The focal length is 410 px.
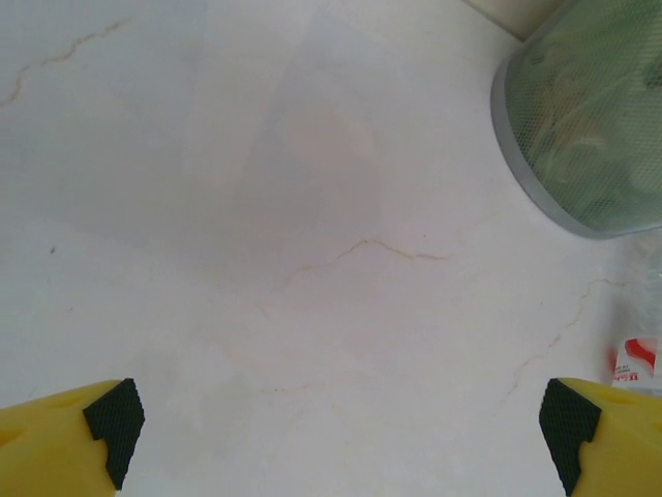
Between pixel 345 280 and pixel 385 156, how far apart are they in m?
0.10

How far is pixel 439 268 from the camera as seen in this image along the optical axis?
0.991ft

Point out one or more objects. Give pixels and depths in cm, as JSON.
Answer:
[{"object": "pale table", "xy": [311, 207], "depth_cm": 27.3}]

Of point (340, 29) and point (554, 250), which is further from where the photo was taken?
point (554, 250)

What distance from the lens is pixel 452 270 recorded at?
12.08 inches

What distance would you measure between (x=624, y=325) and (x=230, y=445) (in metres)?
0.36

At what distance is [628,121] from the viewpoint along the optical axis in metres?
0.28

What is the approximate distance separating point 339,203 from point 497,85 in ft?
0.71

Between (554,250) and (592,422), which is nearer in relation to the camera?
(592,422)

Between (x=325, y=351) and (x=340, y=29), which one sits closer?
(x=325, y=351)

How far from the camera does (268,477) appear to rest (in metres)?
0.22

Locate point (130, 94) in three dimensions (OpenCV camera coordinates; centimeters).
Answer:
(-12.1, -9.2, 24.4)

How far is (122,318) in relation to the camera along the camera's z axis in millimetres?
209

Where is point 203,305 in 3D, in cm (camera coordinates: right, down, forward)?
(-7.2, 3.2, 22.7)

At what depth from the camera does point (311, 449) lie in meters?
0.23

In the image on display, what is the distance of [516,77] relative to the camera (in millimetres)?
360

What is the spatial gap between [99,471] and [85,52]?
0.25m

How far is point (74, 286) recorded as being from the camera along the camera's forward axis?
205 mm
